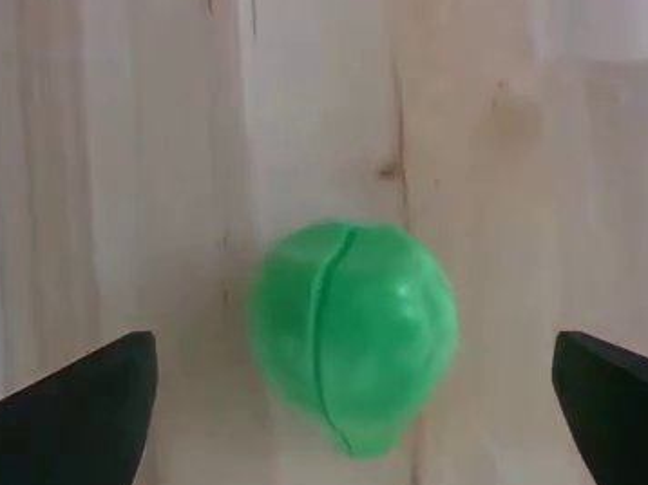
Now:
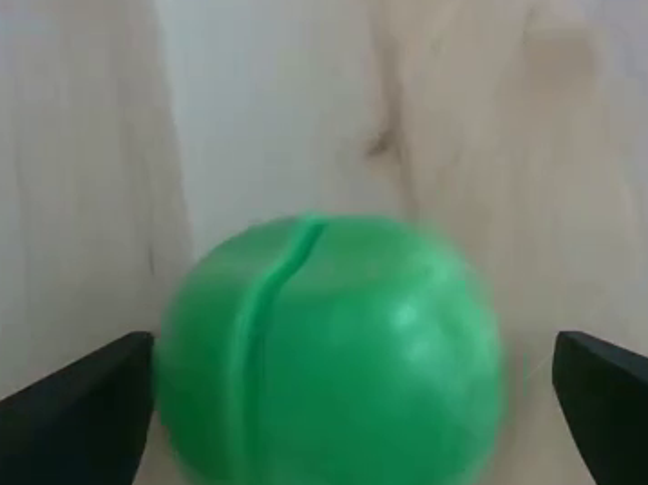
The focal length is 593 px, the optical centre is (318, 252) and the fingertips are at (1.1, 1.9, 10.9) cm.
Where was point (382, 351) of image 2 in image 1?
[389, 309]
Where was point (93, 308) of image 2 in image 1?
[186, 269]
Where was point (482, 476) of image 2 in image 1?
[438, 393]
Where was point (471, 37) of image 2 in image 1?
[456, 100]
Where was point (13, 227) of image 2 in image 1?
[132, 209]
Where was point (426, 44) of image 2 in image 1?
[425, 102]
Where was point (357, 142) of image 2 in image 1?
[372, 167]
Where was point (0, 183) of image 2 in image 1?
[124, 176]
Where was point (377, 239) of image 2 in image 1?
[390, 243]
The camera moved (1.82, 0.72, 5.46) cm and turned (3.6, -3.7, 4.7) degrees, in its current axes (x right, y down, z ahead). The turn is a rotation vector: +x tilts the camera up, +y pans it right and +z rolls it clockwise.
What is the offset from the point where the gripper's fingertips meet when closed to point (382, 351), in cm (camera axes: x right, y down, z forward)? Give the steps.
Match in image 1: (389, 309)
Lens distortion: small
Without the rotation = (389, 309) rotated by (-3.6, 3.7, -4.7) degrees = (435, 340)
Disparity in x = 435 - 382 = 53 px
Pixels from centre = 435 - 318 = 117 px
Depth = (focal length · move right - pixels from centre · move ahead) / disparity = (593 · 1.82 - 117 · 5.46) / 53 = (1079.26 - 638.82) / 53 = 440.44 / 53 = 8.3 cm
Right of the camera = (x - centre x) · depth / focal length = (382 - 318) · 8.3 / 593 = 0.9 cm
Down from the camera = (y - centre y) · depth / focal length = (351 - 252) · 8.3 / 593 = 1.4 cm
Offset = (right, down, depth) - fingertips = (0.9, 1.4, 8.3) - (1.1, 1.9, 10.9) = (-0.2, -0.5, -2.6) cm
Between the fingers? maybe
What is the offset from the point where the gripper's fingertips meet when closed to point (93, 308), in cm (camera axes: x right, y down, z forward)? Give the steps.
Match in image 1: (186, 269)
Lens distortion: small
Without the rotation = (186, 269) rotated by (-3.6, 3.7, -4.7) degrees = (229, 315)
Disparity in x = 229 - 93 = 136 px
Pixels from centre = 229 - 318 = -89 px
Depth = (focal length · move right - pixels from centre · move ahead) / disparity = (593 · 1.82 - (-89) · 5.46) / 136 = (1079.26 - (-485.94)) / 136 = 1565.2 / 136 = 11.5 cm
Right of the camera = (x - centre x) · depth / focal length = (93 - 318) · 11.5 / 593 = -4.4 cm
Down from the camera = (y - centre y) · depth / focal length = (308 - 252) · 11.5 / 593 = 1.1 cm
Offset = (right, down, depth) - fingertips = (-4.4, 1.1, 11.5) - (1.1, 1.9, 10.9) = (-5.5, -0.8, 0.6) cm
Between the fingers? no
